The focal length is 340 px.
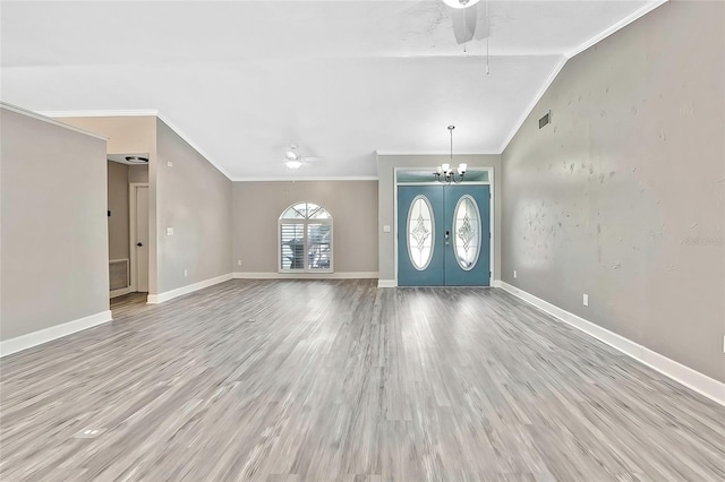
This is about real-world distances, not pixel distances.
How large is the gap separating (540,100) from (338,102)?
3205 mm

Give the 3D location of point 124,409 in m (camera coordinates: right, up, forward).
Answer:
(-1.62, -1.15, 2.33)

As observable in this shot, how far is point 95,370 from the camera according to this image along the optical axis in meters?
3.00

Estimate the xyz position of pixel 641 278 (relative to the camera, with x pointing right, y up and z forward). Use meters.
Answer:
(2.62, -0.36, 3.20)

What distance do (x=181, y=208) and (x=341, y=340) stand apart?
15.4 feet

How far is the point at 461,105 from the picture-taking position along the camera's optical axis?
5680mm

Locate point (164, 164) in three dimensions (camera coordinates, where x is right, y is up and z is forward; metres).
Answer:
(-3.53, 1.37, 6.10)

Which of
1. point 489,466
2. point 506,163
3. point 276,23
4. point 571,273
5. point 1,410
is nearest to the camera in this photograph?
point 489,466

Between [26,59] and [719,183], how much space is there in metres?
7.48

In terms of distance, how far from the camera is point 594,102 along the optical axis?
3.94 metres

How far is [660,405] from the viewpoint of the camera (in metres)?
2.35

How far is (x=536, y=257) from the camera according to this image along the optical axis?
5.50 metres

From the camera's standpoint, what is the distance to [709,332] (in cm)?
252

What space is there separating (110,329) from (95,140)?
2458mm

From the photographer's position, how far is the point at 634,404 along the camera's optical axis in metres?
2.37

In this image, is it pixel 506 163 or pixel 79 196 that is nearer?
pixel 79 196

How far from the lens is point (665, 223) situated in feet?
9.65

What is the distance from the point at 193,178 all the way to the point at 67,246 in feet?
10.8

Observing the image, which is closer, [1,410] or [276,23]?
[1,410]

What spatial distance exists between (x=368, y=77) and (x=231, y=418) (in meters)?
4.60

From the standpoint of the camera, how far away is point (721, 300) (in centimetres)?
244

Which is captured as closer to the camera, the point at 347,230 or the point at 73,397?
the point at 73,397

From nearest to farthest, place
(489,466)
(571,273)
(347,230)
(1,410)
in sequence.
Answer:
(489,466) → (1,410) → (571,273) → (347,230)
